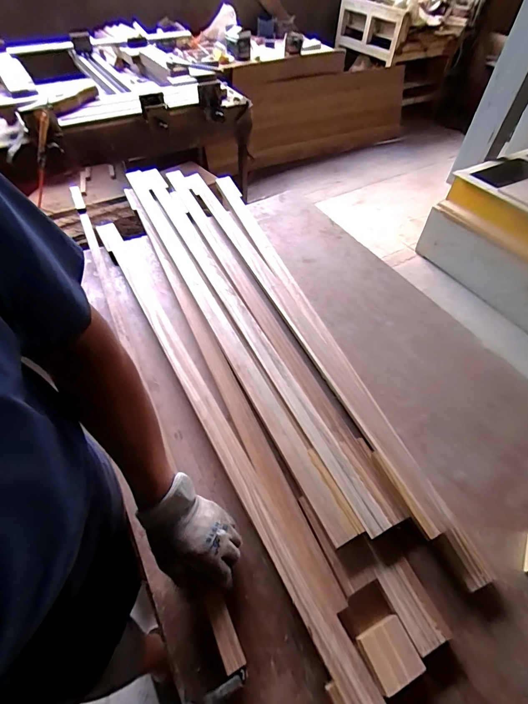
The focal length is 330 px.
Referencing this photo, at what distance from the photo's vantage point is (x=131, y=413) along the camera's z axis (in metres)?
0.412

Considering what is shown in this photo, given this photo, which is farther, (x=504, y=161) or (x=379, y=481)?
(x=504, y=161)

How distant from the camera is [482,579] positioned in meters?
0.472

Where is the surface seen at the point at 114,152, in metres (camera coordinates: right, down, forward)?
(-0.750, -0.999, 1.663)

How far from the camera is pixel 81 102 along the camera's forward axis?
59.09 inches

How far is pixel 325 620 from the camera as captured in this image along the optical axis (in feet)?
1.408

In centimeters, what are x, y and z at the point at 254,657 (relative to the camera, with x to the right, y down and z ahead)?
(-1.3, 40.7, 44.2)

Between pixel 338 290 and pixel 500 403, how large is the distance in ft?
1.412

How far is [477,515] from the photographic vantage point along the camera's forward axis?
21.61 inches

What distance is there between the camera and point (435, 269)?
2.073 metres

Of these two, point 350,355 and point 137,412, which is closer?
point 137,412

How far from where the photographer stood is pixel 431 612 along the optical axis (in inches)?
18.06

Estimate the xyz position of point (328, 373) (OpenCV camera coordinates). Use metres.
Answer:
(0.127, 0.042, 0.653)

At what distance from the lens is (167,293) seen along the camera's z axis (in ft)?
2.812

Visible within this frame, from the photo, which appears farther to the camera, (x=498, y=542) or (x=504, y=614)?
(x=498, y=542)

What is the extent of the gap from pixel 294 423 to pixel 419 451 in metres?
0.236

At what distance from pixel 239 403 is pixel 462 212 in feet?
6.333

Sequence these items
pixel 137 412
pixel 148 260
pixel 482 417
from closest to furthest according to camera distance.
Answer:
pixel 137 412
pixel 482 417
pixel 148 260

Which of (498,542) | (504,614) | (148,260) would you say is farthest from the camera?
(148,260)

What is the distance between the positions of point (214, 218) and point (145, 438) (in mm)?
820

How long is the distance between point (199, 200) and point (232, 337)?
0.639 m

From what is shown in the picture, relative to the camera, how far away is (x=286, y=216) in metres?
1.089

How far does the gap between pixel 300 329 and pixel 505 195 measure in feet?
5.381
